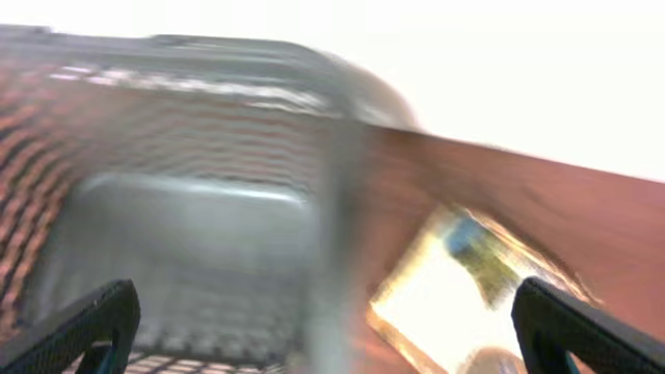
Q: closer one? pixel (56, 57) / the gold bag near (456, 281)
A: pixel (56, 57)
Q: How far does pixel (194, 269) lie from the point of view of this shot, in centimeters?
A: 44.5 cm
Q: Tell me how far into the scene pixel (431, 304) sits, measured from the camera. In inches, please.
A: 16.2 in
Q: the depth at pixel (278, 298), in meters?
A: 0.430 m
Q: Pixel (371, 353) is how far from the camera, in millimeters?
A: 438 mm
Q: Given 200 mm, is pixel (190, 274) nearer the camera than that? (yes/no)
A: no
